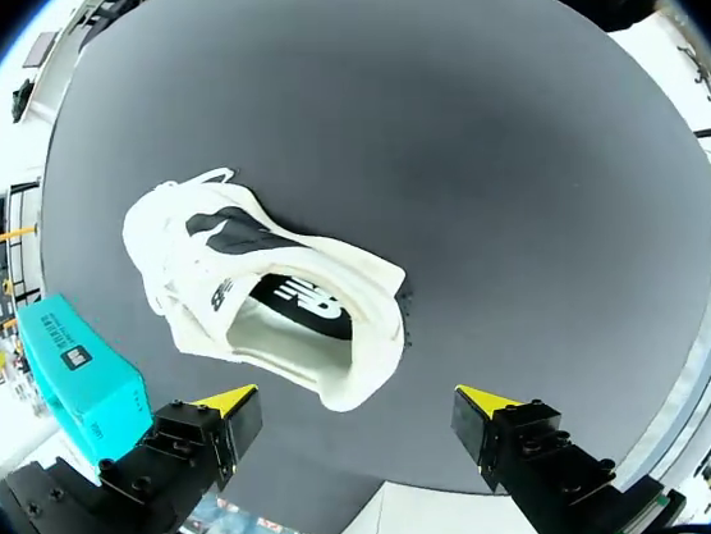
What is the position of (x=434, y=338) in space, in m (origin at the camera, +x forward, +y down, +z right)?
(0.226, 0.063, 0.070)

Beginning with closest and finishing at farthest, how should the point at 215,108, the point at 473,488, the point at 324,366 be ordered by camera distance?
the point at 324,366 → the point at 215,108 → the point at 473,488

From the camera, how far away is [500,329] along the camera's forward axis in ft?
0.706

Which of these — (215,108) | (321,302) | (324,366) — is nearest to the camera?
(324,366)

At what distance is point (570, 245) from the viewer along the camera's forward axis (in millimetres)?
191

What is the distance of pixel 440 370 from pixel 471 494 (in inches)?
9.37

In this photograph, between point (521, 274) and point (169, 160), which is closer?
point (521, 274)

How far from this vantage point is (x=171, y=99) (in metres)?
0.221

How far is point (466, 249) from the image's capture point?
20.9cm

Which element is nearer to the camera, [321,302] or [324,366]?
[324,366]

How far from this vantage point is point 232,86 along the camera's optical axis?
21.0 cm

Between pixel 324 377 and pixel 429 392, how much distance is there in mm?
138

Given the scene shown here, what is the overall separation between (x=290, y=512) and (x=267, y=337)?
41.8cm

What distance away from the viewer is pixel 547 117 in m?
0.174

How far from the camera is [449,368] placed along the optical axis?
229 millimetres

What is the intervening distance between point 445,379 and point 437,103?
250 millimetres

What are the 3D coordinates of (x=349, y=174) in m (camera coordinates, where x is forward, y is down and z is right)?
(0.212, -0.075, -0.005)

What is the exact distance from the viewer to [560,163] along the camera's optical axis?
180 millimetres

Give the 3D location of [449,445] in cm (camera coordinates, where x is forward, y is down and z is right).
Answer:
(24.5, 20.0, 10.8)

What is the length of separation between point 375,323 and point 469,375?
0.497ft

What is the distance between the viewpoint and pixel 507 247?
0.665ft

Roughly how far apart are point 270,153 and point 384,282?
0.151m

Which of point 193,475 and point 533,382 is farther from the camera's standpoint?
point 533,382
